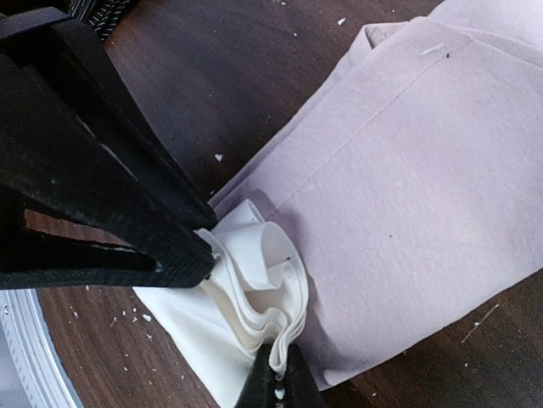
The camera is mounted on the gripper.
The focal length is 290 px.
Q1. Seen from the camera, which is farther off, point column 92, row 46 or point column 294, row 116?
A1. point column 294, row 116

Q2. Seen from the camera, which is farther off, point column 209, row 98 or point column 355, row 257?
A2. point column 209, row 98

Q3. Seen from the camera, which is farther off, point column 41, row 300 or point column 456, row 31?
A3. point column 41, row 300

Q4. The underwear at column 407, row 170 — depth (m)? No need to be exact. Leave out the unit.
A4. 0.08

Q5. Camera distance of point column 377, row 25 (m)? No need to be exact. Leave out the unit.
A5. 0.10

